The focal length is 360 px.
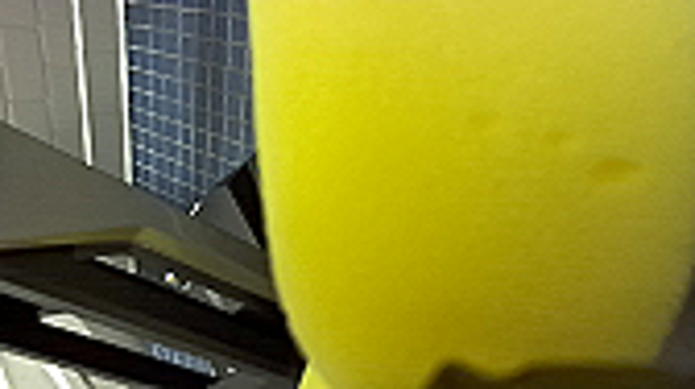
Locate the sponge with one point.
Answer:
(465, 188)

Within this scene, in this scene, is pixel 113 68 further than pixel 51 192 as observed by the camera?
Yes

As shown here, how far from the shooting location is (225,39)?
2.539 ft

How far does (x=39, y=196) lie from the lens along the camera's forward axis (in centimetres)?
19.2

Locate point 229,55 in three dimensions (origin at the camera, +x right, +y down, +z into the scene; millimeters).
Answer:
(-234, -307, 780)

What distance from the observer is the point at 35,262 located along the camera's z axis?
18.0 centimetres

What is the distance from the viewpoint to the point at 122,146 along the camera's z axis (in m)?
1.045

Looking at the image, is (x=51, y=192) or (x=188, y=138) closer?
(x=51, y=192)

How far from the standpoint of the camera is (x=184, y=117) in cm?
90.7

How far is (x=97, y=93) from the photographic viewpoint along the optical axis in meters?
0.950

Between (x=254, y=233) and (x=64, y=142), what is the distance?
0.760 meters

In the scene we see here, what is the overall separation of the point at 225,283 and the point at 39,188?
0.119 metres

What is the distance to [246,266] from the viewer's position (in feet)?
0.829

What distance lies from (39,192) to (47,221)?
0.060 feet

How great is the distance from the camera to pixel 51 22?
83.1cm

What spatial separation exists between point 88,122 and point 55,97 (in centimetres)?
9.2

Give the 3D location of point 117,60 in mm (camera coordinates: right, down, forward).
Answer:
(-592, -371, 967)

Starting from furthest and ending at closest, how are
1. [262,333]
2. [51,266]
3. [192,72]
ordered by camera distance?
[192,72] > [262,333] > [51,266]
